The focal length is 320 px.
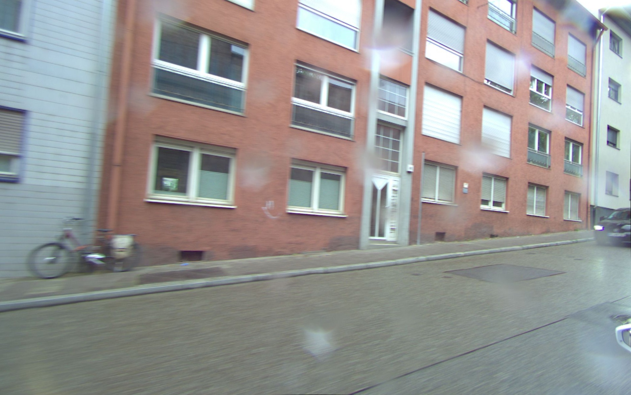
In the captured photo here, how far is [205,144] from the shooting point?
26.7 feet

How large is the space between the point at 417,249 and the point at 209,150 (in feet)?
21.6

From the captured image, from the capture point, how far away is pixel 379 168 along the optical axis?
36.2 ft

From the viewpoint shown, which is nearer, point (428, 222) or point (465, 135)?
point (428, 222)

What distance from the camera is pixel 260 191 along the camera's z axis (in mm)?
8675

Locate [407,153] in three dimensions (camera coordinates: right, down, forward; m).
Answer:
(3.15, -1.56, 11.39)

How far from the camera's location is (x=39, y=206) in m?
6.38

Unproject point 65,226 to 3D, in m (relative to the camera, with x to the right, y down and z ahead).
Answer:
(-4.96, 0.50, 6.36)

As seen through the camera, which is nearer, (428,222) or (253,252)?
(253,252)

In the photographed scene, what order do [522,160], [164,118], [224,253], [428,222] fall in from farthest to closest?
1. [522,160]
2. [428,222]
3. [224,253]
4. [164,118]

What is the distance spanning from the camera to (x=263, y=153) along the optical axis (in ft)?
28.6

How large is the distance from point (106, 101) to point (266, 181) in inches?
156

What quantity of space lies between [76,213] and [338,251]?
6.35 m

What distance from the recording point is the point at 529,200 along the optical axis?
15974 mm

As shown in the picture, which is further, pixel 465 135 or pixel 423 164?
pixel 465 135

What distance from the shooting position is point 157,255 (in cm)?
744

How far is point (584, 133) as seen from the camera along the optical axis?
1862 cm

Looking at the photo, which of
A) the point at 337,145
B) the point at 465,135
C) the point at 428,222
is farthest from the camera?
the point at 465,135

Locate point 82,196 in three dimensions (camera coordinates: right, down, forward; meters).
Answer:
(-4.87, -0.06, 6.70)

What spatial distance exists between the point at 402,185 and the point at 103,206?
28.6 feet

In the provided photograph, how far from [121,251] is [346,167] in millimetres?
6356

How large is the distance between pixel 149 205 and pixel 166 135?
1643 millimetres

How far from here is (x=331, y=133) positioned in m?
9.97
